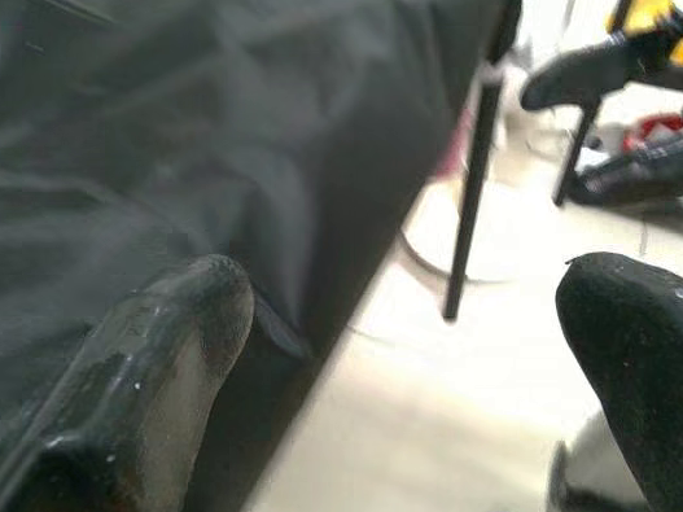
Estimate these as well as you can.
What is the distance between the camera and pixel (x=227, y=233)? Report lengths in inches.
6.2 inches.
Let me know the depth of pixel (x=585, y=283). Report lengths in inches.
It's about 3.6 inches away.
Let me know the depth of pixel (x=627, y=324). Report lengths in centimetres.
Close to 7.8 centimetres.
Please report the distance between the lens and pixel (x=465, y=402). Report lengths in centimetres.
It's 89.5 centimetres away.
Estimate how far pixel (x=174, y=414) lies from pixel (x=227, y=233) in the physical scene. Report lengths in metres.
Straight line: 0.094 metres.
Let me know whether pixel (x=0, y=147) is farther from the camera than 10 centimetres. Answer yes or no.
Yes
